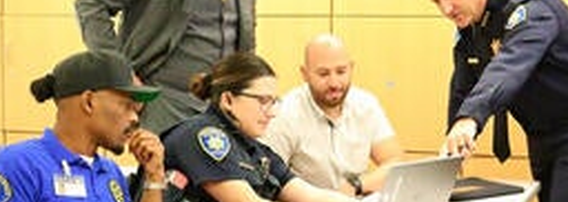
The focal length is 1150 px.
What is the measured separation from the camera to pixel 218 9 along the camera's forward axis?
3.19m

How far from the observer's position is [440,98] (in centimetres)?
404

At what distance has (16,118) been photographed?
4562mm

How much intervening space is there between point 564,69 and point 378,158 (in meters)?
0.62

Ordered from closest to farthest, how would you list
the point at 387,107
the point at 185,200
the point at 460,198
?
the point at 185,200, the point at 460,198, the point at 387,107

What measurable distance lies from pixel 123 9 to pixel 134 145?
2.93 feet

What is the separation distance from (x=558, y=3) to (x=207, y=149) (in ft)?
3.88

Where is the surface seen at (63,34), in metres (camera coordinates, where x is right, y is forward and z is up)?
(-0.86, 4.44, 0.26)

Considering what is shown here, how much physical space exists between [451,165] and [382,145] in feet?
2.72

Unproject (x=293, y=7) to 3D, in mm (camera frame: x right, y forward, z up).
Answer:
(36, 4180, 341)

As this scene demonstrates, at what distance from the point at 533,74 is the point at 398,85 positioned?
1082 mm

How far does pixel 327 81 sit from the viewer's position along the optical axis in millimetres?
3236

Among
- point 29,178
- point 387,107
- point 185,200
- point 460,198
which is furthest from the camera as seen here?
point 387,107

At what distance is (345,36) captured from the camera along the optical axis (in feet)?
13.6

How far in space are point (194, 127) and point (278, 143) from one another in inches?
29.6

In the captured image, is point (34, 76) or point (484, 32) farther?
point (34, 76)

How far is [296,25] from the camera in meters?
4.18

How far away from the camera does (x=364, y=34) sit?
4116 millimetres

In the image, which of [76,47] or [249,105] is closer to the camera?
[249,105]

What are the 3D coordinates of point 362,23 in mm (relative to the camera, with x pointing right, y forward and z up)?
(283, 4115, 279)

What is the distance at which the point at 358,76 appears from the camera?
4.14 m

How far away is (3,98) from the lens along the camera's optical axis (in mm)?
4564

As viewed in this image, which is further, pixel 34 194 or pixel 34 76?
pixel 34 76
